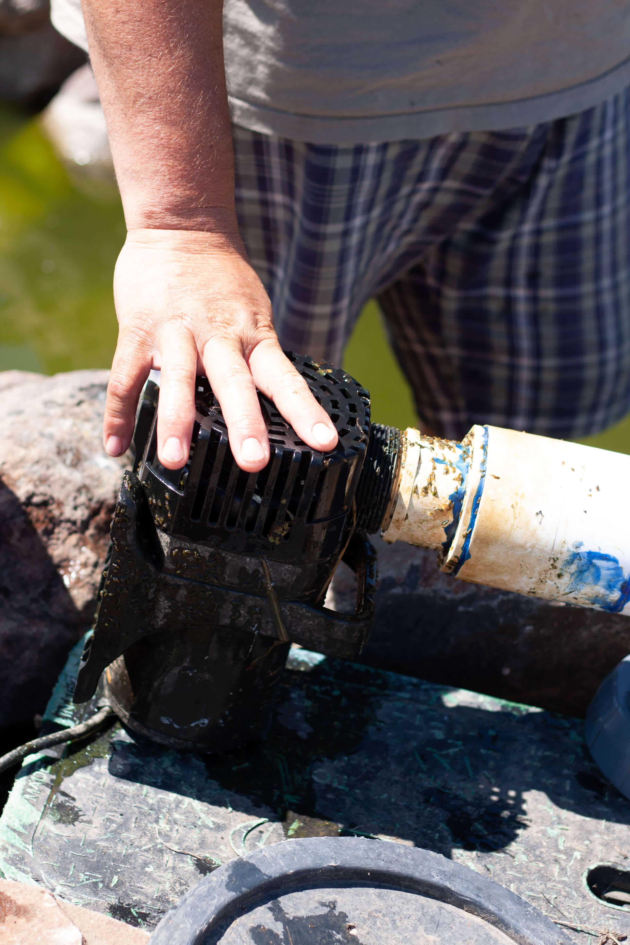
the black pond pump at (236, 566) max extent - 0.290m
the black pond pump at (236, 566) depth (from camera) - 0.801m
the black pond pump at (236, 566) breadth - 0.202m
